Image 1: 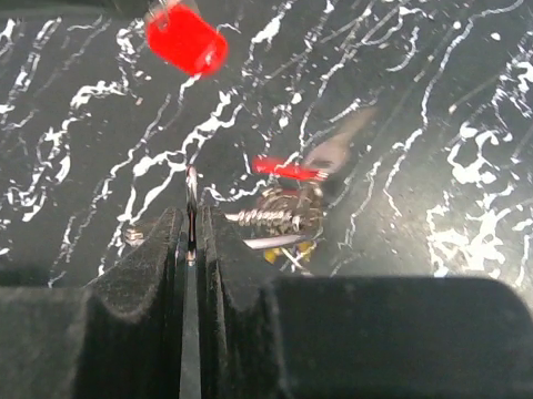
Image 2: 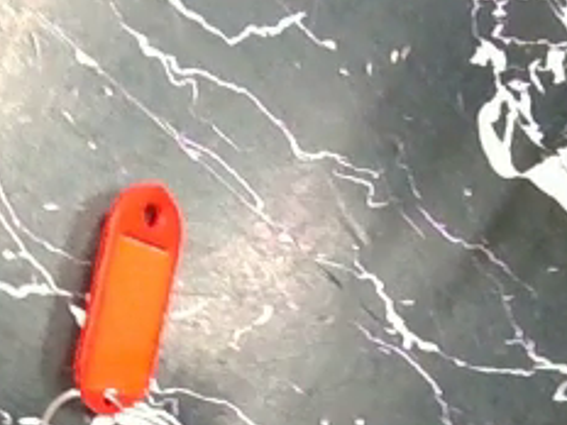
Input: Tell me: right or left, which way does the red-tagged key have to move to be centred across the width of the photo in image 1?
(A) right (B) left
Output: A
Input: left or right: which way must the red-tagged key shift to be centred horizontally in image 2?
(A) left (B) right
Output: B
